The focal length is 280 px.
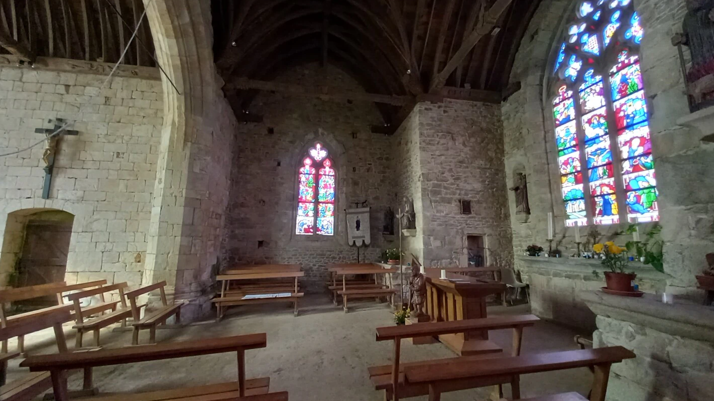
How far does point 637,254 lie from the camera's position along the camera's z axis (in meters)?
3.21

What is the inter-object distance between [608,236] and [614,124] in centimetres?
172

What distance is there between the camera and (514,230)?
5997mm

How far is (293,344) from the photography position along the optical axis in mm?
3411

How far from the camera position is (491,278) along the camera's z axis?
5.90 m

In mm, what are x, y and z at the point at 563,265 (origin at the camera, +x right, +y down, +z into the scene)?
(3209, 1005, 4299)

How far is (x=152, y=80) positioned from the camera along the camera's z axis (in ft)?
17.8

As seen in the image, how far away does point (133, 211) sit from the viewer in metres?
5.03

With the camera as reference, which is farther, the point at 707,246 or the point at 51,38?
the point at 51,38

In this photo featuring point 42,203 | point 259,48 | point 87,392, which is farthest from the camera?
point 259,48

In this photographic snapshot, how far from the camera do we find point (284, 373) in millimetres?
2663

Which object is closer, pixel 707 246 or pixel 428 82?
pixel 707 246

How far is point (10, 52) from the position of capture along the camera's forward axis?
16.3 ft

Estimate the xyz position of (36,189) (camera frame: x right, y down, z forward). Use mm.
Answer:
(-5501, -188, 4800)

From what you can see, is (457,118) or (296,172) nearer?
(457,118)

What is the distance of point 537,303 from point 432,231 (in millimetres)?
2168

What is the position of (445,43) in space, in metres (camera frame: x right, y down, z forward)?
(1.90, -3.36, 5.93)

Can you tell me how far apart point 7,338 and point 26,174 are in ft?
16.5

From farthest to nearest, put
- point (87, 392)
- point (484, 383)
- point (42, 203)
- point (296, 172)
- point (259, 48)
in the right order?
point (296, 172)
point (259, 48)
point (42, 203)
point (87, 392)
point (484, 383)

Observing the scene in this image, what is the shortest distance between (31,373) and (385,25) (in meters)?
7.17

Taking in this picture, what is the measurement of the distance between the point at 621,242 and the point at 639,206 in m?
0.56

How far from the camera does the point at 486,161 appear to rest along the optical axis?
624cm

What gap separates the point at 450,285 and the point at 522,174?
12.4 ft
